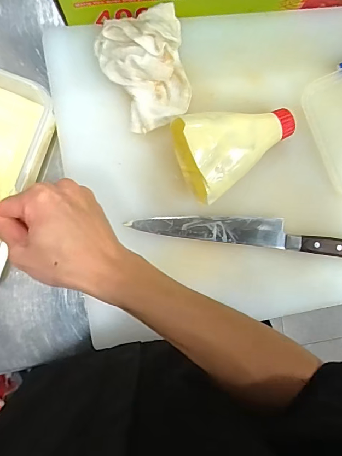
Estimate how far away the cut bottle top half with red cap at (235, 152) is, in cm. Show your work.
Endpoints: (170, 129), (295, 129)
True size ≈ 14.6 cm
Apparent size = 295 - 170 = 125 px
Focal length ≈ 370 px
Distance from the camera = focal length * true size / apparent size = 370 * 14.6 / 125 = 43.2 cm
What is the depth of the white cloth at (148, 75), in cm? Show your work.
Endpoints: (127, 18), (160, 127)
True size ≈ 13.2 cm
Apparent size = sqrt((160 - 127)^2 + (127 - 18)^2) = 114 px
Distance from the camera = focal length * true size / apparent size = 370 * 13.2 / 114 = 42.8 cm
